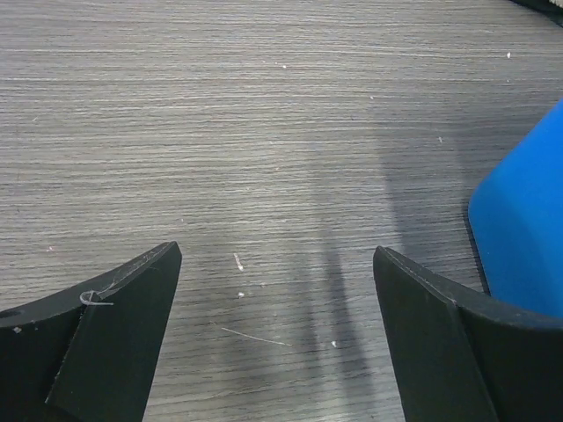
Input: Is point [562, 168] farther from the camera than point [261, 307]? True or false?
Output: false
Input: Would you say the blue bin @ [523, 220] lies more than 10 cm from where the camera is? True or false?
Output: true
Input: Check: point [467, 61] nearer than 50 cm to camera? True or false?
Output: true
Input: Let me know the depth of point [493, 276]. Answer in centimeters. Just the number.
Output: 18.5
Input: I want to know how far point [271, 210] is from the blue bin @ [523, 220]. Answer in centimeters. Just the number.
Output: 12.6
